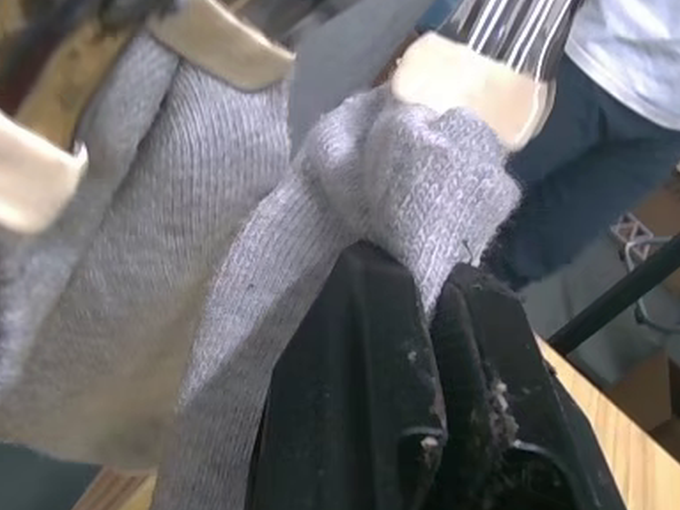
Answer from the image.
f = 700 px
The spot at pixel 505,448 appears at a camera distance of 6.2 centimetres.
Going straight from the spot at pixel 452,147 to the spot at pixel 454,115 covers 0.5 centimetres.
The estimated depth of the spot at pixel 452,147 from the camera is 8.7 centimetres.
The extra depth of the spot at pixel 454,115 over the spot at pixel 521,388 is 2.3 centimetres.
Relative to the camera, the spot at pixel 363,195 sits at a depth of 9.5 centimetres.
